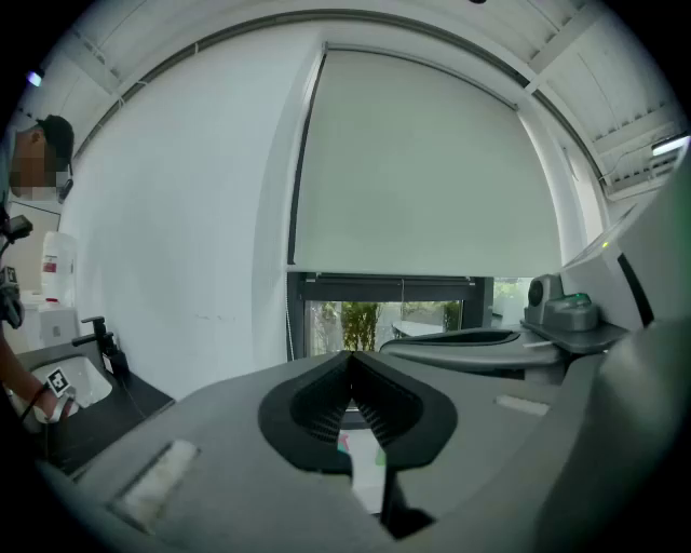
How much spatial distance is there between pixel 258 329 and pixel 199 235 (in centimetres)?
23.7

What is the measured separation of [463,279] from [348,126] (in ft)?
2.440

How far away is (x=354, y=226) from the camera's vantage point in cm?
46.7

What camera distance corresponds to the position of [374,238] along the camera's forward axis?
468 millimetres

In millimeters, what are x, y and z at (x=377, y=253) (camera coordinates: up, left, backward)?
(61, -90, -466)

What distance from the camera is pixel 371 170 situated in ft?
1.555

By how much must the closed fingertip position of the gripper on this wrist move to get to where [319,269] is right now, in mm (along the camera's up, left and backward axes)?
(67, 86, -350)

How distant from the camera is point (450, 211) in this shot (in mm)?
481

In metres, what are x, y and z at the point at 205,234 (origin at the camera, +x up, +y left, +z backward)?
(0.081, 0.291, -0.270)

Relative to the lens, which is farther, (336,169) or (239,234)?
(336,169)

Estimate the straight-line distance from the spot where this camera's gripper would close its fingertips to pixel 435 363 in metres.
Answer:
0.053

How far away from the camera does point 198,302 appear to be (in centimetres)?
26.6

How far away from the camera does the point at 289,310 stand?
0.507 m

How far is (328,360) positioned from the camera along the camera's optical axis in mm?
90

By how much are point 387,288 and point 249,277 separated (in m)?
0.435

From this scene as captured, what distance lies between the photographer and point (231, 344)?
27.0 centimetres

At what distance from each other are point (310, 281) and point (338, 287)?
0.326 feet

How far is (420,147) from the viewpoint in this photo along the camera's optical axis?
19.14 inches

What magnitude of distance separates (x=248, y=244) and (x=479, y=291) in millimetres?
801

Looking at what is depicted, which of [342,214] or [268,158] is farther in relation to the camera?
[342,214]

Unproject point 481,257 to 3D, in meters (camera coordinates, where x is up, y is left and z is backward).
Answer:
(0.058, -0.476, -0.480)

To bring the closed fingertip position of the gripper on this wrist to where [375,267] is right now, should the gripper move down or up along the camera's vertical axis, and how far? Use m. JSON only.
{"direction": "up", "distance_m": 0.073}

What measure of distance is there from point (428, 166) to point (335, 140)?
0.340 meters

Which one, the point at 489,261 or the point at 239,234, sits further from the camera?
the point at 489,261

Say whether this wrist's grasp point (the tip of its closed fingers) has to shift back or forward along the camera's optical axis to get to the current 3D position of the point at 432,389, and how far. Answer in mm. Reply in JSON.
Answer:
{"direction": "back", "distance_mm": 54}
